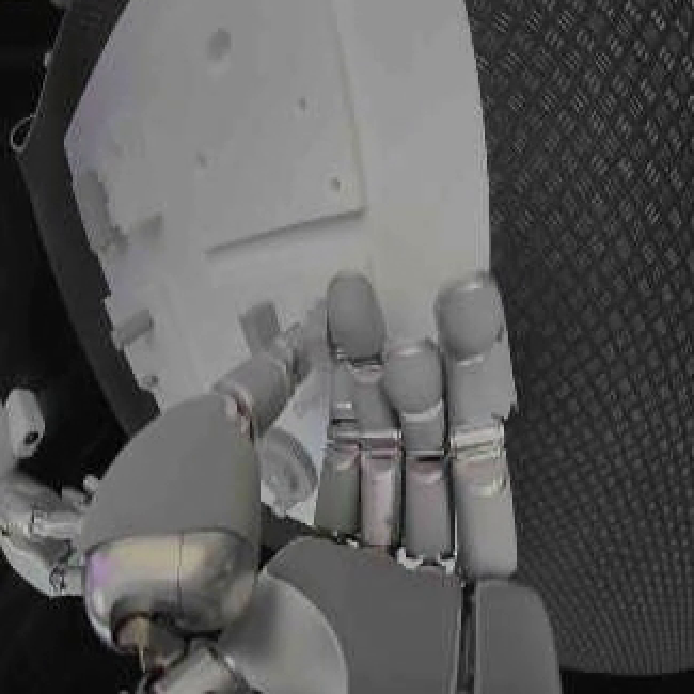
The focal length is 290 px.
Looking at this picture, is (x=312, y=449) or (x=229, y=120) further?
(x=312, y=449)

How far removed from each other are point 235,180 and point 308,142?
0.153ft

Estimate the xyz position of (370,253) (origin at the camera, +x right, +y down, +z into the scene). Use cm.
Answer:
(1.1, -3.4, 12.9)

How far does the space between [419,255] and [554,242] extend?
0.189 ft

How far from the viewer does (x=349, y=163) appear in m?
0.110

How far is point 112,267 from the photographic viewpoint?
244 millimetres

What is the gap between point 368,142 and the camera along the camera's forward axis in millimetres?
110

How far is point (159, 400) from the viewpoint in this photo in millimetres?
292

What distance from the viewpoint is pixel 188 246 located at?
176mm

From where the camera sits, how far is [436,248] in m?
0.117

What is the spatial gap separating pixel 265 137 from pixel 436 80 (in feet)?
0.251

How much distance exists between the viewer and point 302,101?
0.105m

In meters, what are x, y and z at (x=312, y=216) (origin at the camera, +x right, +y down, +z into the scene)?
(-0.015, -0.047, 0.125)

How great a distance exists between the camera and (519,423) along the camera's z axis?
5.26 inches

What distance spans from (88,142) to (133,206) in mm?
122

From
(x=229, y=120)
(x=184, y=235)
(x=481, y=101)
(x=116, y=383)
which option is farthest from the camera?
(x=116, y=383)

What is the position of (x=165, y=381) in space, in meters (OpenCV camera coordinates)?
(-0.189, 0.027, 0.261)

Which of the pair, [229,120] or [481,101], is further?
[229,120]

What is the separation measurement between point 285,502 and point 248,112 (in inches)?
9.29

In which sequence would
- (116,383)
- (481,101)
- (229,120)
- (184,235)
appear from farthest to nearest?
(116,383)
(184,235)
(229,120)
(481,101)

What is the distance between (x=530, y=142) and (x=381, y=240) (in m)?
0.071

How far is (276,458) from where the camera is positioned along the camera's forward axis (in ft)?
0.700
